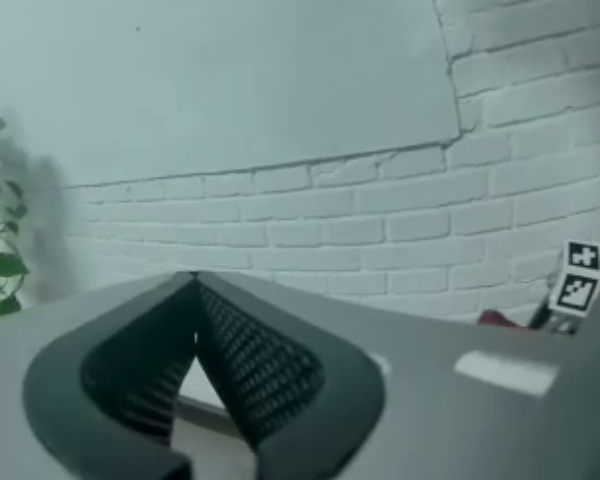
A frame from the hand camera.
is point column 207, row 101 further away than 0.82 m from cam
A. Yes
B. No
B.
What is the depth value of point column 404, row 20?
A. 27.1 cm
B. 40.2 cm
B.
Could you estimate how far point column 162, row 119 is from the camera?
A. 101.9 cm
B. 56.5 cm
B.
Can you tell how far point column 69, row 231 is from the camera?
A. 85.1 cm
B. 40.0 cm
A.
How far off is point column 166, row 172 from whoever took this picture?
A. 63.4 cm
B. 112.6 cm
A.
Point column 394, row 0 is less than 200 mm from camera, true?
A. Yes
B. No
B.
